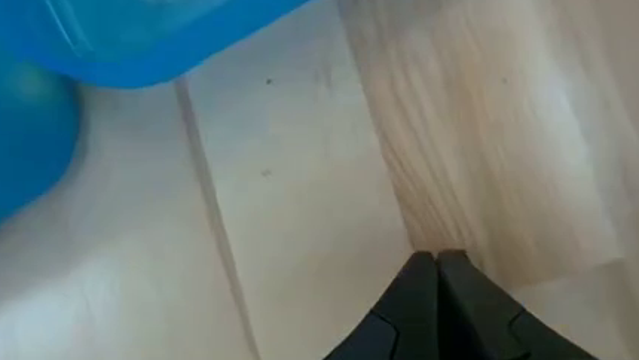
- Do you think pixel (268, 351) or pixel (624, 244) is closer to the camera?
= pixel (624, 244)
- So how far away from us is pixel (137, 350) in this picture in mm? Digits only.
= 126
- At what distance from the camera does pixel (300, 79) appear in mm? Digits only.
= 119
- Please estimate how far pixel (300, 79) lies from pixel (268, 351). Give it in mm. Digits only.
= 66
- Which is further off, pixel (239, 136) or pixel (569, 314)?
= pixel (239, 136)
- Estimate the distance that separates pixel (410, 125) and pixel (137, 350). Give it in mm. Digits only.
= 88
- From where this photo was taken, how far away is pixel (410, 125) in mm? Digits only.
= 109
